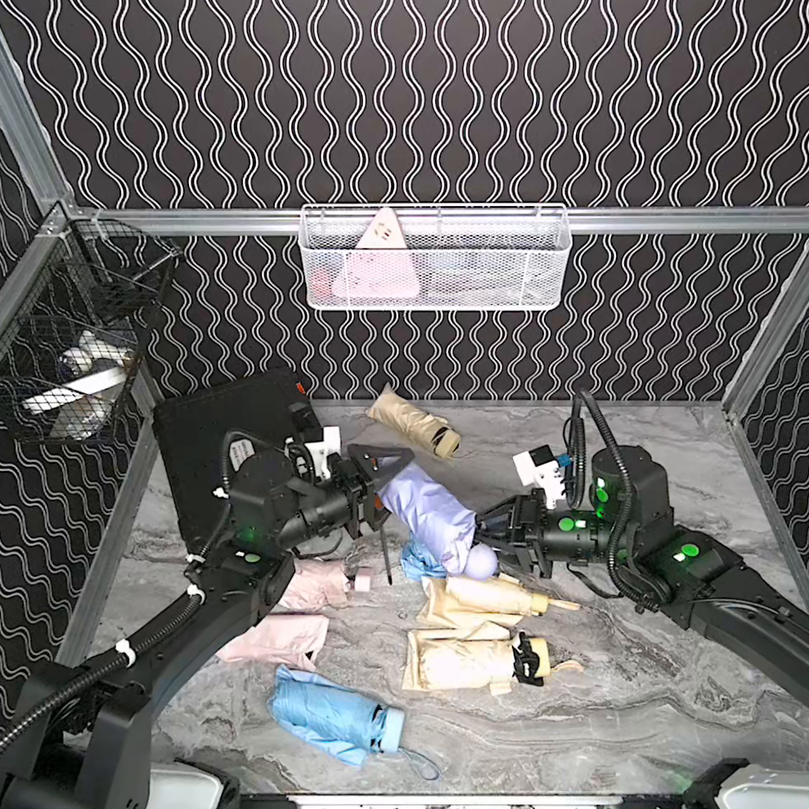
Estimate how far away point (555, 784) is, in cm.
79.6
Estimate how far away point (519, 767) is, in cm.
80.8
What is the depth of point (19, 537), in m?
0.860
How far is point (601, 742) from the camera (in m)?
0.831
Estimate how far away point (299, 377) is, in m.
1.210
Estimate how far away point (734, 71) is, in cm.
81.9
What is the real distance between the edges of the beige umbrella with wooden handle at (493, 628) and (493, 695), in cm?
9.3
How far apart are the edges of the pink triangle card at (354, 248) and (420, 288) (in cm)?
12.1
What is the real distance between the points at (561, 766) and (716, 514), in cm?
52.5
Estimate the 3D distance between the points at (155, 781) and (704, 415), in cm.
111.8
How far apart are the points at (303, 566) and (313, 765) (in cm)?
27.6
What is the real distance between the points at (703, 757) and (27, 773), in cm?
78.8
